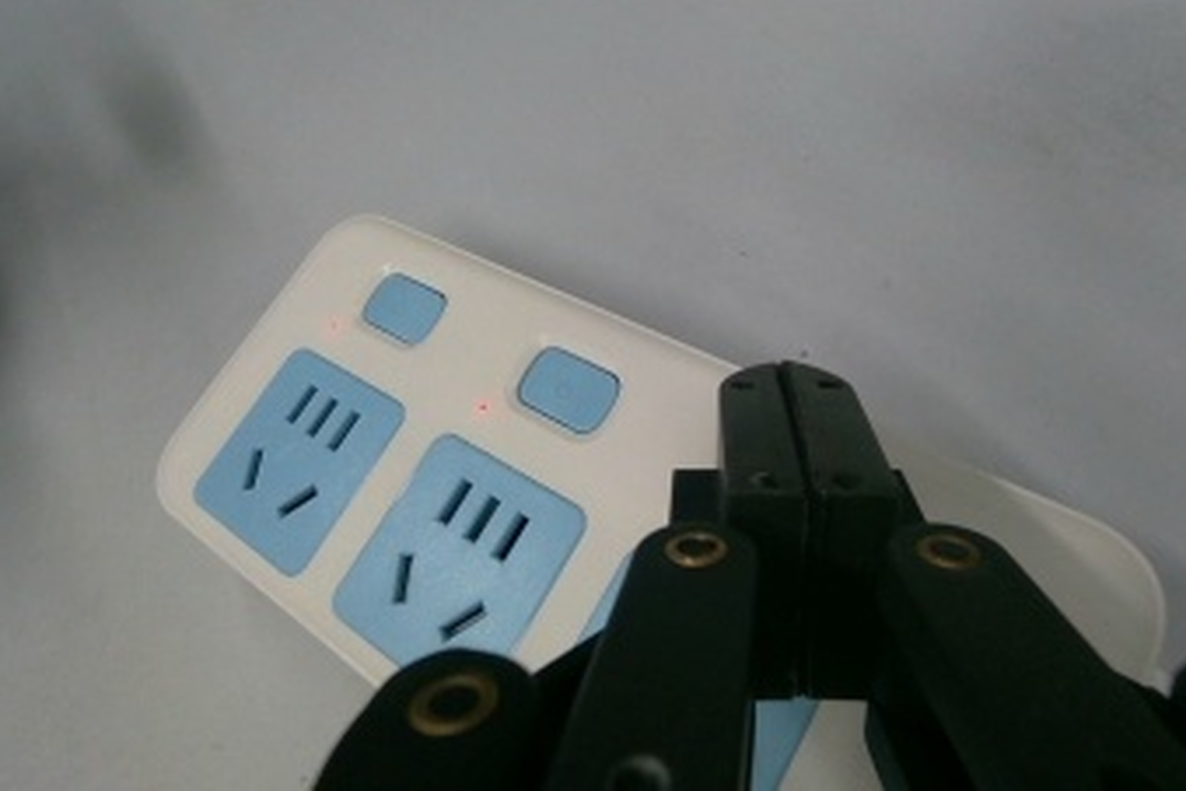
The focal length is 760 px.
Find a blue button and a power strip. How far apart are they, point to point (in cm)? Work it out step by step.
Blue button: pixel (565, 390), depth ≈ 12.9 cm
Power strip: pixel (442, 428), depth ≈ 13.2 cm
Offset across the image ≈ 2.3 cm
Depth offset = 13.2 − 12.9 = 0.3 cm
Straight-line distance = √(offset across the image² + depth offset²) = √(2.3² + 0.3²) = 2.3 cm
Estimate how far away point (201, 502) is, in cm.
14.0
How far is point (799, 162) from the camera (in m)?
0.171
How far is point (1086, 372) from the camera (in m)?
0.135
